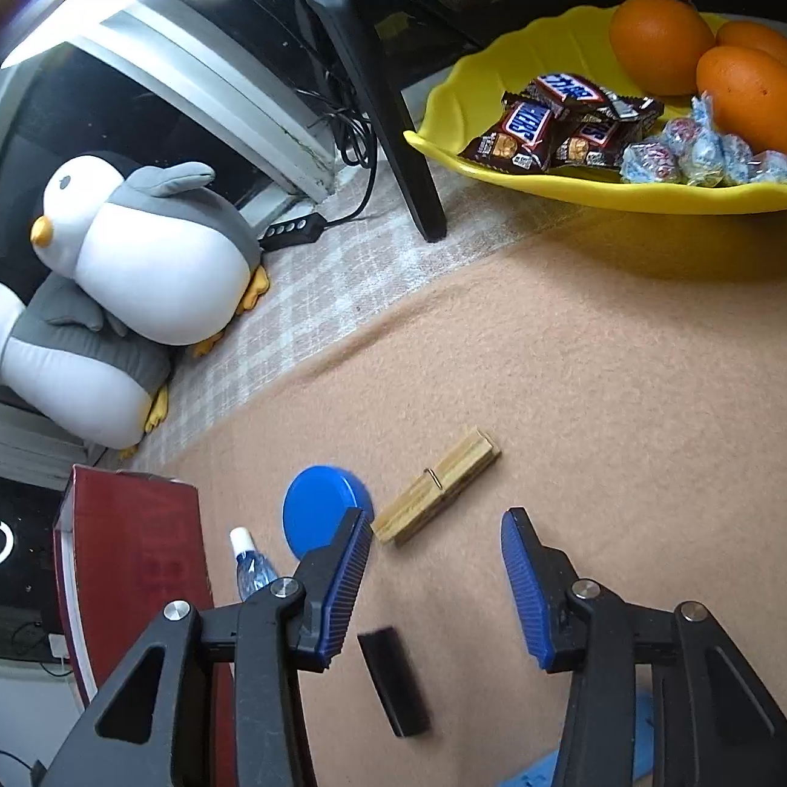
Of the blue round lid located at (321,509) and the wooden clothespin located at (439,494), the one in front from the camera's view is the wooden clothespin.
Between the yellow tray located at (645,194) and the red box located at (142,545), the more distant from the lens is the red box.
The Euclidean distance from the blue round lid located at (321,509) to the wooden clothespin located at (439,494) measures six centimetres.
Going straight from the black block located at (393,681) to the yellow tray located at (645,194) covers twenty centimetres.
